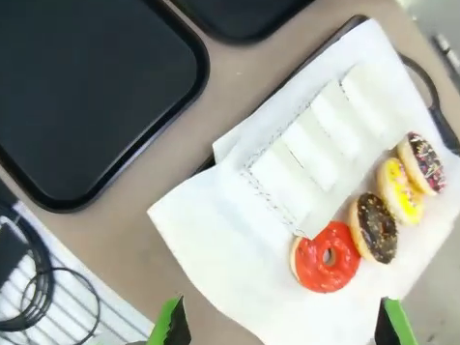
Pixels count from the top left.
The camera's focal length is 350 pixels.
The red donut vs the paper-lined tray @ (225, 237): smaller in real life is the red donut.
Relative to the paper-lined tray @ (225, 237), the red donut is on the right in the image.
